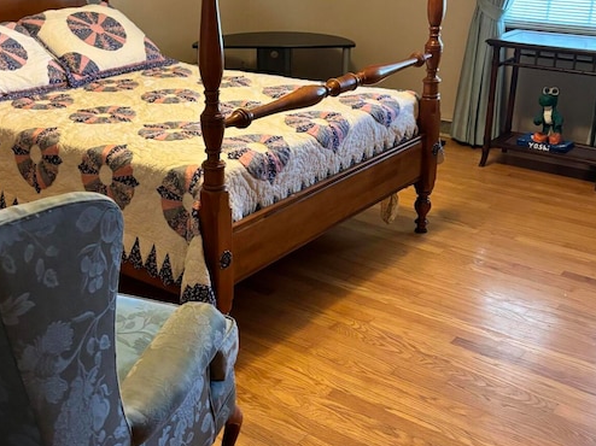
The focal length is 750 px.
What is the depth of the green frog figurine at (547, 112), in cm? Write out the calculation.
Edges: (547, 87), (547, 145)
Actual size ≈ 32.3 cm
Apparent size = 145 − 87 = 58 px
Distance from the camera = focal length × actual size ÷ apparent size = 750 × 32.3 ÷ 58 = 417.7 cm
